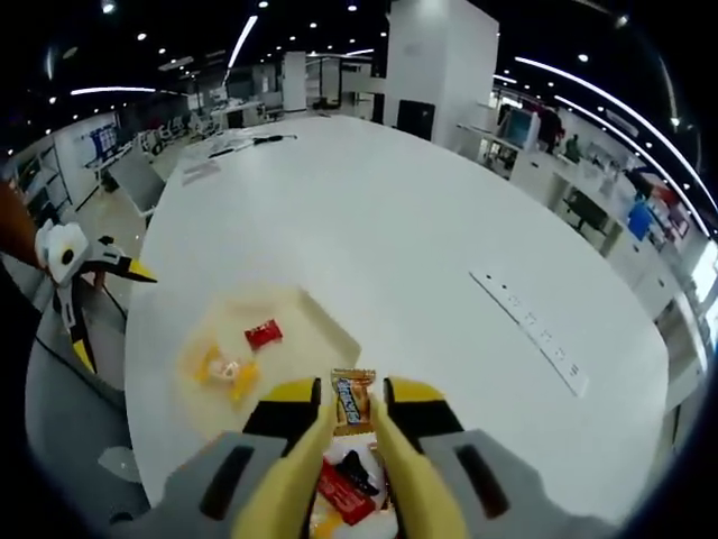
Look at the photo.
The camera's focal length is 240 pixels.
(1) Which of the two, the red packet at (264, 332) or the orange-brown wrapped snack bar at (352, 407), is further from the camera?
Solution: red packet
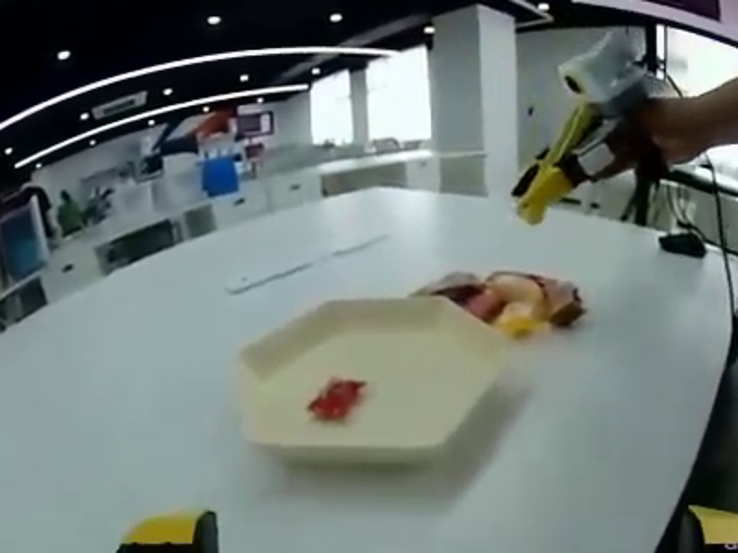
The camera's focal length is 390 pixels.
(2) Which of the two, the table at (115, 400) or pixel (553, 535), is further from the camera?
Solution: table at (115, 400)
